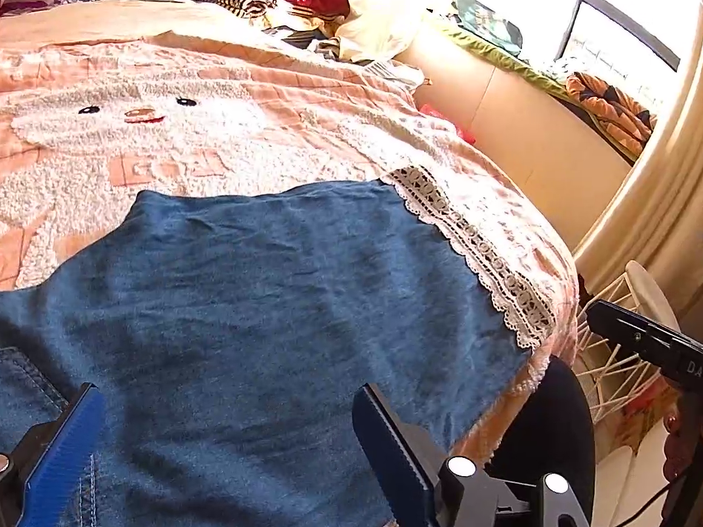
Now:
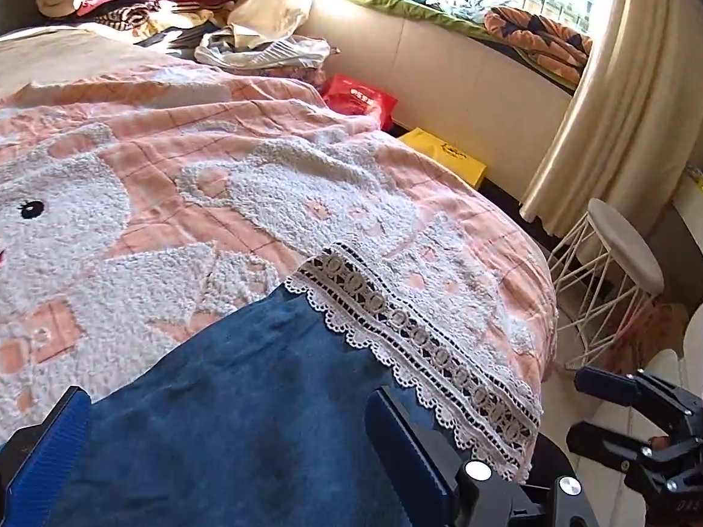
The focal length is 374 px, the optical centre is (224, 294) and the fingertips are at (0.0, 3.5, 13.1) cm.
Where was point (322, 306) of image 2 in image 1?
[403, 196]
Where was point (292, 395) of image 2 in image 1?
[382, 229]
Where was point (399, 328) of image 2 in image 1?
[455, 221]
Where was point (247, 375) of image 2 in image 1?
[354, 207]
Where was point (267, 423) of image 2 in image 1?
[365, 237]
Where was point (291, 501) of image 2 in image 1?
[379, 285]
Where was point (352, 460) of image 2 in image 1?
[419, 281]
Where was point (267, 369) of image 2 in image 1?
[367, 211]
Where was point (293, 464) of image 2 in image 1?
[381, 264]
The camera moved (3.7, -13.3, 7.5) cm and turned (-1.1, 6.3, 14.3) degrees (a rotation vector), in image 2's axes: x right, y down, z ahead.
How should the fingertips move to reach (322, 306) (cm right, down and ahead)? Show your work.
In image 1: (403, 196)
Lens distortion: too large to triangulate
Estimated depth ~ 23.5 cm
Right of the camera = (x - centre x) * depth / focal length = (322 - 224) * 23.5 / 374 = 6.2 cm
Down from the camera = (y - centre y) * depth / focal length = (306 - 294) * 23.5 / 374 = 0.8 cm
Offset = (right, down, depth) - fingertips = (6.2, 0.8, 23.5) - (0.0, 3.5, 13.1) = (6.2, -2.7, 10.4) cm
Would closing now pinch that exact spot? no
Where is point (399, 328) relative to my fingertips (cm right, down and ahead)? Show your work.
In image 1: (455, 221)
Lens distortion: too large to triangulate
Estimated depth ~ 21.7 cm
Right of the camera ~ 11.0 cm
Down from the camera ~ 2.2 cm
Offset = (right, down, depth) - fingertips = (11.0, 2.2, 21.7) - (0.0, 3.5, 13.1) = (11.0, -1.3, 8.6) cm
Would closing now pinch that exact spot? no
